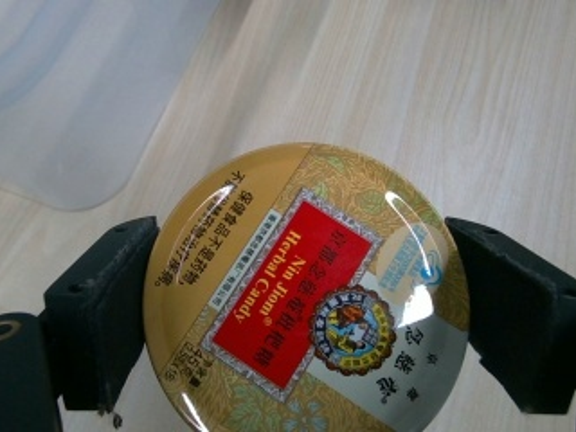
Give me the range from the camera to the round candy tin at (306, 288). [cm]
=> 7.8 cm
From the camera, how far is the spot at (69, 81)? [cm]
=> 20.4 cm
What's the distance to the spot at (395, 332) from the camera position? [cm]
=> 7.8 cm
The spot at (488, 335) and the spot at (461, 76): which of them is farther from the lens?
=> the spot at (461, 76)
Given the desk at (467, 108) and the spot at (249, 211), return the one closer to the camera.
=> the spot at (249, 211)
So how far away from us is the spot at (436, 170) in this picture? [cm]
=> 20.7 cm
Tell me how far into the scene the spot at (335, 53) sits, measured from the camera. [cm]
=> 22.5 cm
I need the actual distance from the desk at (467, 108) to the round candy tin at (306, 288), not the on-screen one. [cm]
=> 18.5 cm
